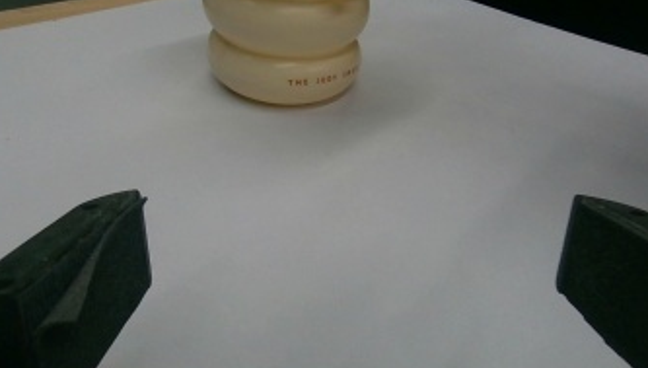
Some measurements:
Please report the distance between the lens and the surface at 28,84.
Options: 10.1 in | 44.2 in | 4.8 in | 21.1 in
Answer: 10.1 in
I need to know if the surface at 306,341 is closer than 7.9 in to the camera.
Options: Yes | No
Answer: Yes
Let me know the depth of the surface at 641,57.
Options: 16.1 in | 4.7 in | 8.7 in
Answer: 16.1 in
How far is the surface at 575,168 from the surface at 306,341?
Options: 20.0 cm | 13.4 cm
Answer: 20.0 cm
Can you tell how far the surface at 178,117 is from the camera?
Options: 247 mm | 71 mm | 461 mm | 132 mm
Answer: 247 mm
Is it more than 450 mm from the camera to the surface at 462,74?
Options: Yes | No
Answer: No
